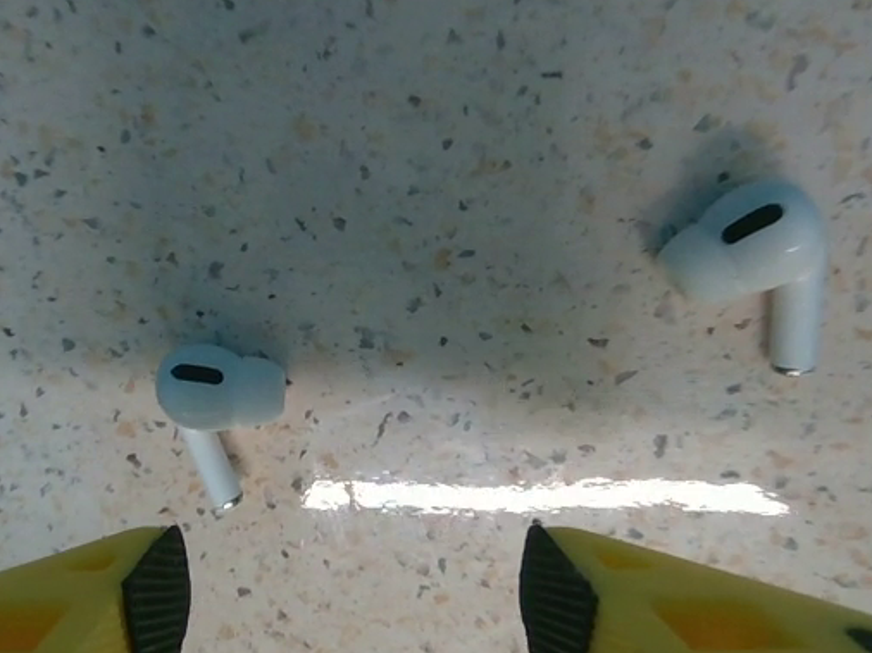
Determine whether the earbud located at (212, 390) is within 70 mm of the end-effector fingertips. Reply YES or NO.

YES

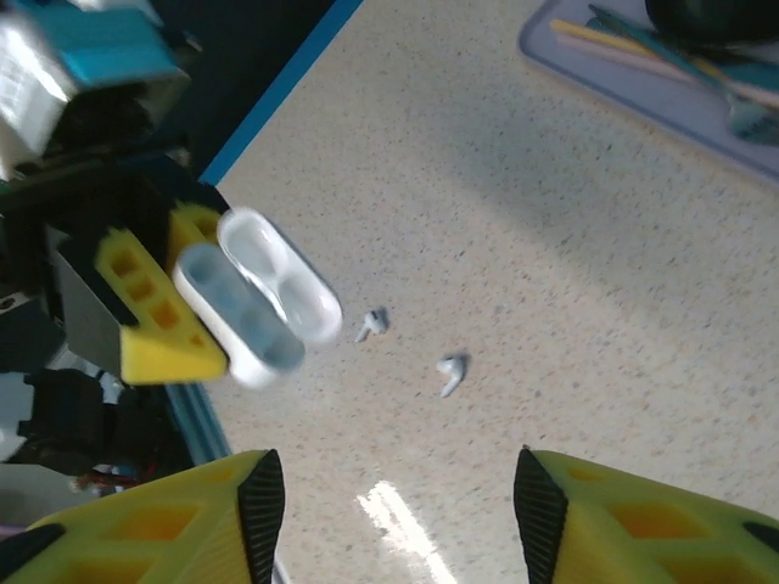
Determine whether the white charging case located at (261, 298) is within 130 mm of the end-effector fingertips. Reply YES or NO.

YES

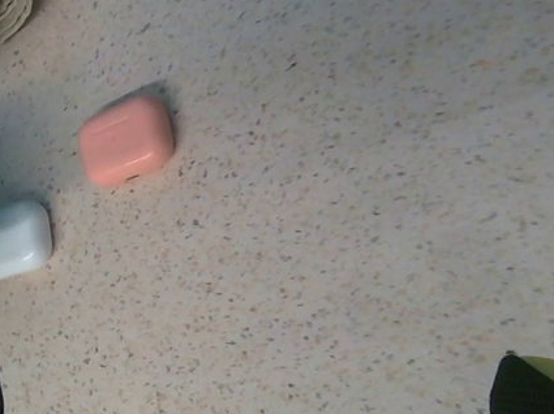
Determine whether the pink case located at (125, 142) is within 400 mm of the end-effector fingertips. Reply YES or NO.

YES

